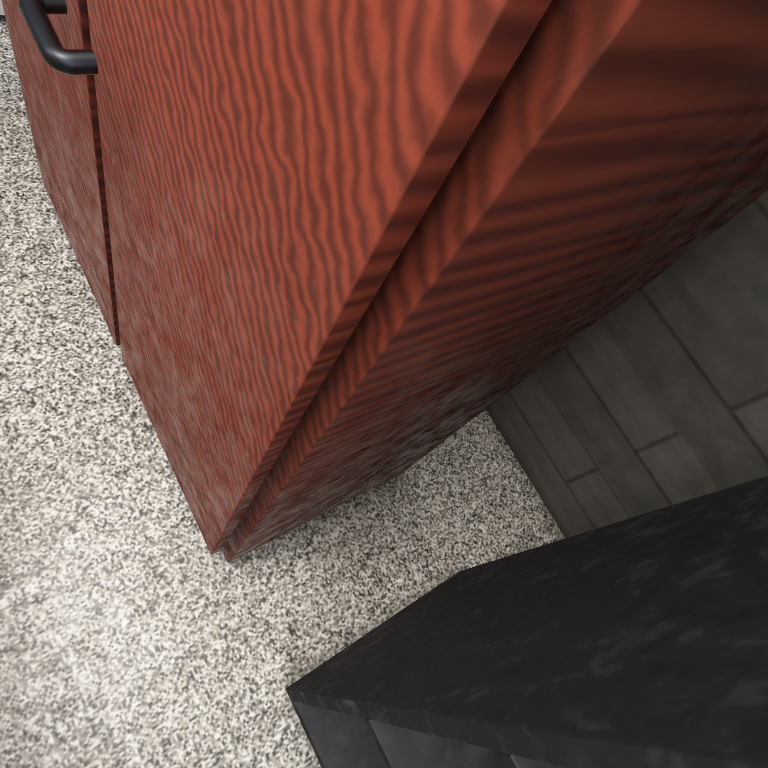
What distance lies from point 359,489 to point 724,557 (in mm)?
790

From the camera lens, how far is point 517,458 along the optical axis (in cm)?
152.5

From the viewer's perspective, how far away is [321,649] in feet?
3.756

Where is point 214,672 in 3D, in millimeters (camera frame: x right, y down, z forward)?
(-326, 555, 1061)

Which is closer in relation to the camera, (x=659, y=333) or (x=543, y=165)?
(x=543, y=165)

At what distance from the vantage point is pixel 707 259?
37.48 inches

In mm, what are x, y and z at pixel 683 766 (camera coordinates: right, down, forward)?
(150, 191, 275)

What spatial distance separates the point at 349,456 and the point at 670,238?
0.436m

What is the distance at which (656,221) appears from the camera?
44.4 cm

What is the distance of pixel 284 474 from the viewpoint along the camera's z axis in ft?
2.110

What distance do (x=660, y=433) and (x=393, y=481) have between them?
61.0cm

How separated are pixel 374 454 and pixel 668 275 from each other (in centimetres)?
65.0

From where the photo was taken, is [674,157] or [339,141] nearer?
[339,141]

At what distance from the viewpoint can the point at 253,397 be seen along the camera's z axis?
544mm

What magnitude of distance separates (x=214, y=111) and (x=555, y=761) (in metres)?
0.510

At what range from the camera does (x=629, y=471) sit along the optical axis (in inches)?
48.52

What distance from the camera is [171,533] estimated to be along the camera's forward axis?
1139 millimetres

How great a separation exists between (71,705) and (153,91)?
3.311 ft

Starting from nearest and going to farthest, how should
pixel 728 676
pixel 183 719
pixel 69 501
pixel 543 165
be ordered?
pixel 543 165 → pixel 728 676 → pixel 183 719 → pixel 69 501

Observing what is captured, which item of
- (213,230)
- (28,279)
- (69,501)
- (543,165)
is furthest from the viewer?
(28,279)

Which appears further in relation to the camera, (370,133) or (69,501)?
(69,501)

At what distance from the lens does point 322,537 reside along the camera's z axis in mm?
1246

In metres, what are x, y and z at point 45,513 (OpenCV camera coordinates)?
(-0.660, 0.253, 1.075)
